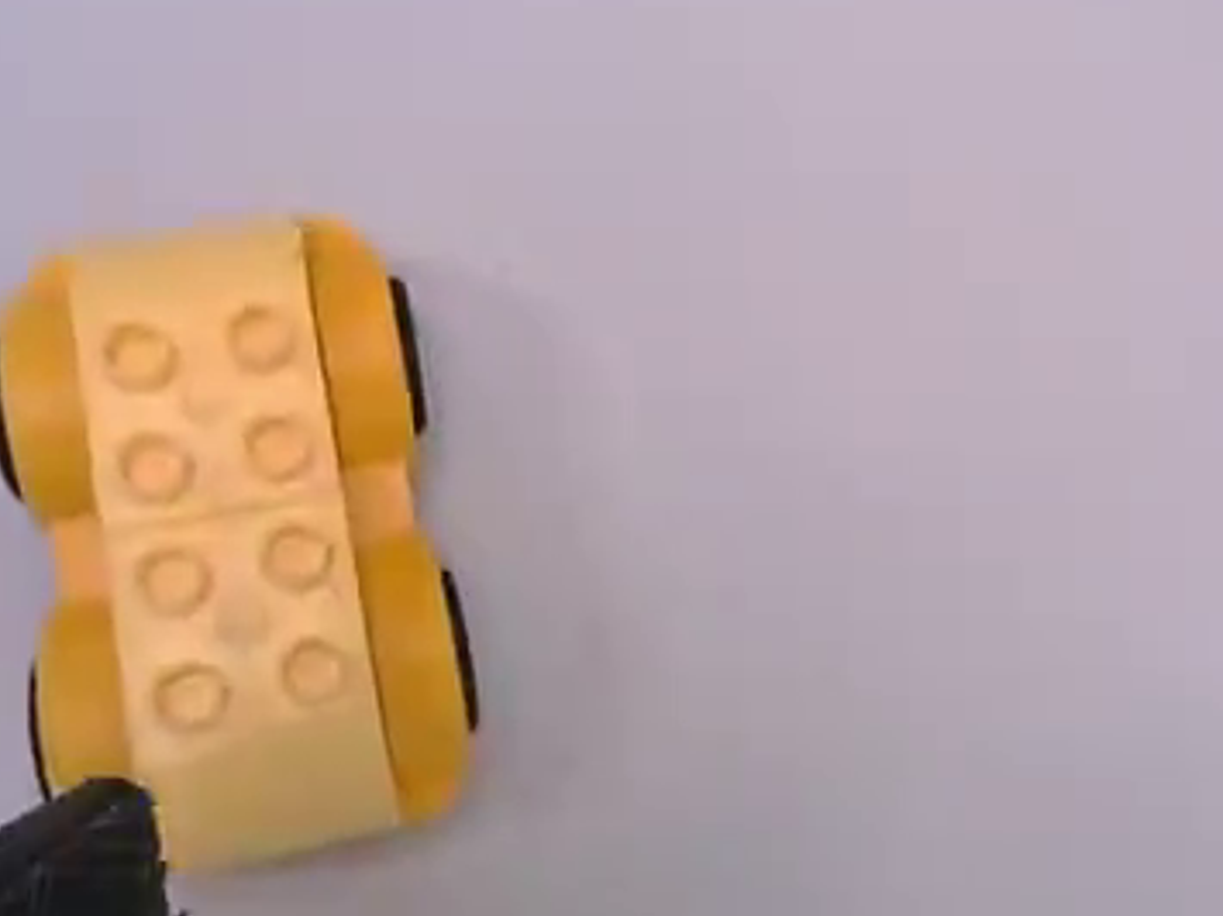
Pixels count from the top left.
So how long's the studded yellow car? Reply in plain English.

Roughly 8.9 centimetres at its longest.

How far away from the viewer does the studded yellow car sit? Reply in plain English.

The camera is 18.7 centimetres from the studded yellow car.

